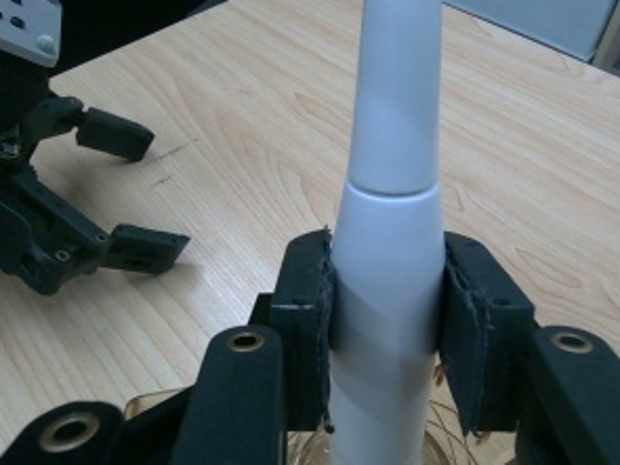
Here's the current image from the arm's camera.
Of the two, the spot at pixel (223, 432) and the spot at pixel (434, 297), the one nearest the camera is the spot at pixel (223, 432).
Taking the spot at pixel (572, 358) as the reference, the spot at pixel (38, 200) is farther away by 14 cm.
The 3D distance between the spot at pixel (511, 127) and the spot at pixel (572, 358) comes to 27 cm.
The distance between the camera and the spot at pixel (511, 127) comes out to 30 cm.
The distance from the camera to the spot at pixel (196, 51) is 38 cm.
The vector from the spot at pixel (196, 51) to the spot at pixel (38, 200) has a length of 23 cm.
